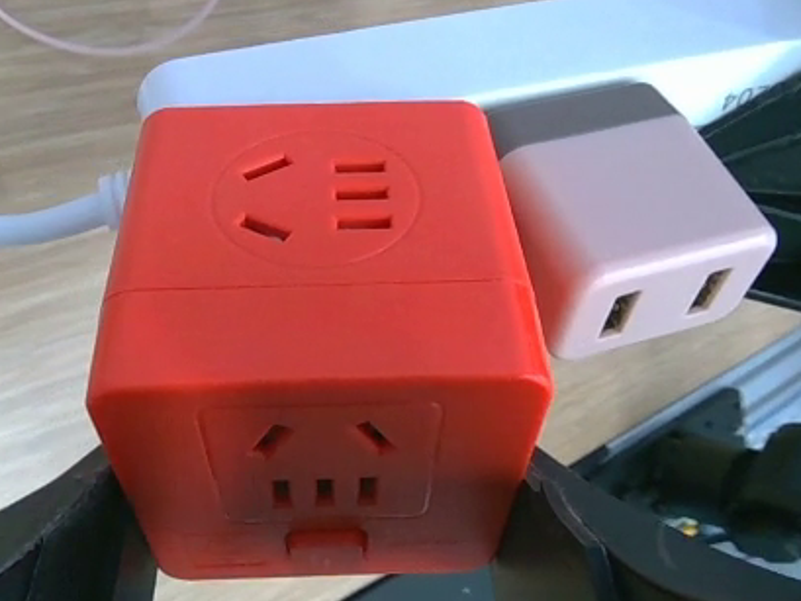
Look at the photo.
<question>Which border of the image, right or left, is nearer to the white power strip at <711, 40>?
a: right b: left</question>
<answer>a</answer>
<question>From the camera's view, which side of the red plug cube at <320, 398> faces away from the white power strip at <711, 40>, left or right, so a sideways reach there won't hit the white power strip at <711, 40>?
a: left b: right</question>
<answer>a</answer>
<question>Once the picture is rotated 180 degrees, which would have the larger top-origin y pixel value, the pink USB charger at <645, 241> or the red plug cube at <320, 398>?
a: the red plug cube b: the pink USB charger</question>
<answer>b</answer>
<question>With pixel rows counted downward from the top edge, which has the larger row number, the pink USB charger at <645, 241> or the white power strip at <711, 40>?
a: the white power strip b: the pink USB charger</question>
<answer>b</answer>
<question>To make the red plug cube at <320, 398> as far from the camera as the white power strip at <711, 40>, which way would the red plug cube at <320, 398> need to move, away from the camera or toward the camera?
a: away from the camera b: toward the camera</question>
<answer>a</answer>
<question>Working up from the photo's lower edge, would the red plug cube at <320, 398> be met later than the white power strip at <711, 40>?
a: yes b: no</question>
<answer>b</answer>
